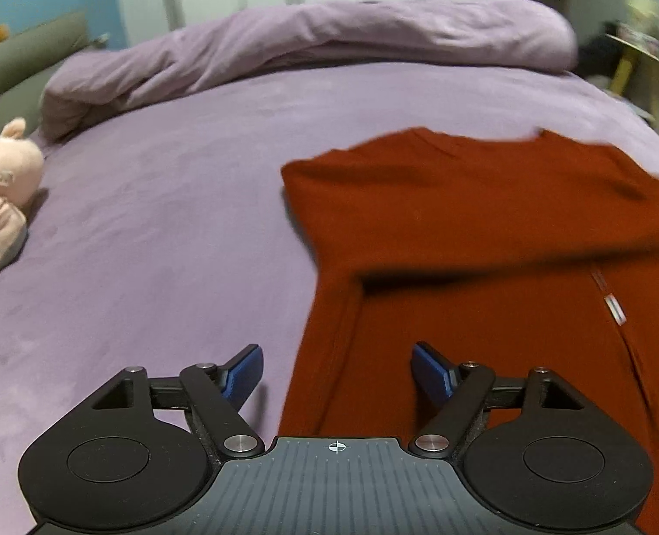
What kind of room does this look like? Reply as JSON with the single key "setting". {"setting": "bedroom"}
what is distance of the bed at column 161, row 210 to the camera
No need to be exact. 32 cm.
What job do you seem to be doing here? Folding a garment
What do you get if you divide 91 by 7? Dividing 91 by 7 gives 13.
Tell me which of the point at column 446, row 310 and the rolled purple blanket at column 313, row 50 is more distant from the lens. The rolled purple blanket at column 313, row 50.
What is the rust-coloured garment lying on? A bed with a purple cover
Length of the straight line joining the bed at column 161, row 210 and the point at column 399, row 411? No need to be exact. 31 cm.
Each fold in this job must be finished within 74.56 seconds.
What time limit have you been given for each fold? You have 74.56 seconds for each fold.
